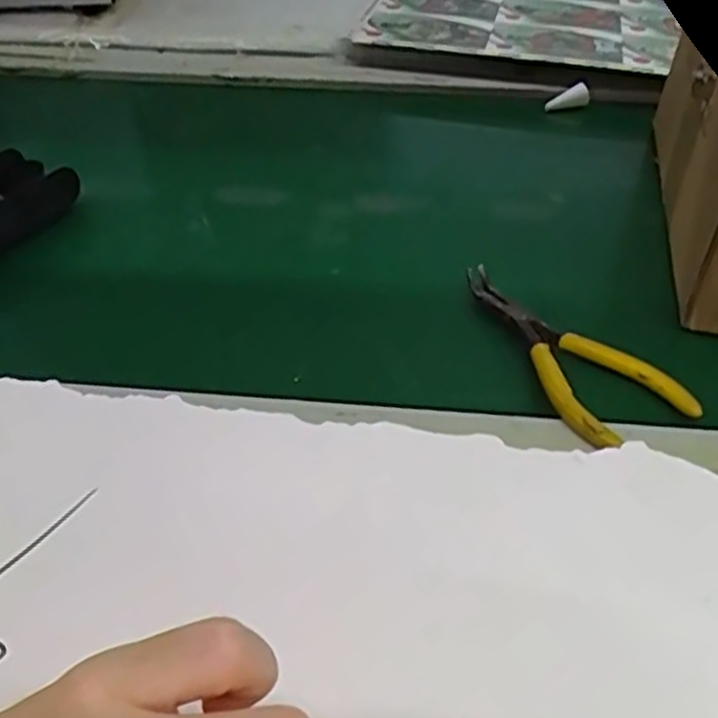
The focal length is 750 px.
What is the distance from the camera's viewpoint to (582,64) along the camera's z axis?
514 mm

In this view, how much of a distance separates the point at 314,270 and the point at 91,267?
118 millimetres

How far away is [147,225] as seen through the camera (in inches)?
16.07

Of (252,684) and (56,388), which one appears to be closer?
(252,684)

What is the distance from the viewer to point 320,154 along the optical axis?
43.8 centimetres

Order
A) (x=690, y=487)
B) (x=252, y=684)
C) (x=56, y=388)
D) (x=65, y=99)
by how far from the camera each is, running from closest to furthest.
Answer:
(x=252, y=684), (x=690, y=487), (x=56, y=388), (x=65, y=99)

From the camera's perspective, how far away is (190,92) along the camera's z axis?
19.97 inches

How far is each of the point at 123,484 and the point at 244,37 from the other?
404mm

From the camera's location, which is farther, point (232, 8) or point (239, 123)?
point (232, 8)

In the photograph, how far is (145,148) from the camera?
45.1 cm

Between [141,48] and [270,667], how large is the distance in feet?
1.665

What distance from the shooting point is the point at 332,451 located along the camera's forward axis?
26.7 cm

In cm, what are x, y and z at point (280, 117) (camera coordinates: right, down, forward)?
(-5.0, -15.2, 47.3)

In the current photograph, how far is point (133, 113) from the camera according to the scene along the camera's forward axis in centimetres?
48.0

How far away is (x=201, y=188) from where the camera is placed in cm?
42.4

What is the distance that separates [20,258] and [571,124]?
0.349 metres

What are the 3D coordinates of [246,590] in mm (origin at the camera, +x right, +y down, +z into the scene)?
(-37, 76, 248)

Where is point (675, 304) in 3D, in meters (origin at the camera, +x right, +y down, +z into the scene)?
(0.150, -0.026, 0.357)

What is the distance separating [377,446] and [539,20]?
43.7cm

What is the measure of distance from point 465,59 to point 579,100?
0.281 ft

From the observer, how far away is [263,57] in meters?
0.541

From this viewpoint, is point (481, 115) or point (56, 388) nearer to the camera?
point (56, 388)

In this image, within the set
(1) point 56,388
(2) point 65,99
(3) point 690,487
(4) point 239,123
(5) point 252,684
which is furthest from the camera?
(2) point 65,99
